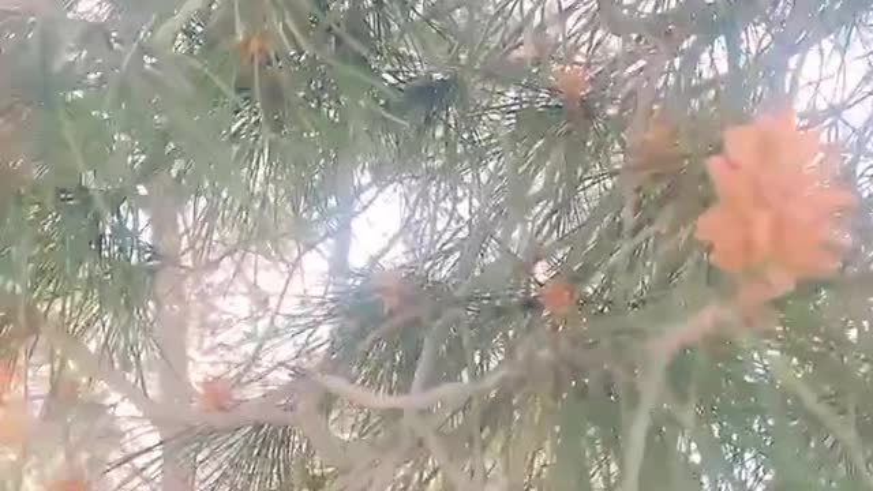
distance from camera to the orange pine cone seen at (x=774, y=206)? Give it in millimetres. 774
How wide is the orange pine cone seen at (x=774, y=206) where the fingers would close on it? Give it in millimetres. 59
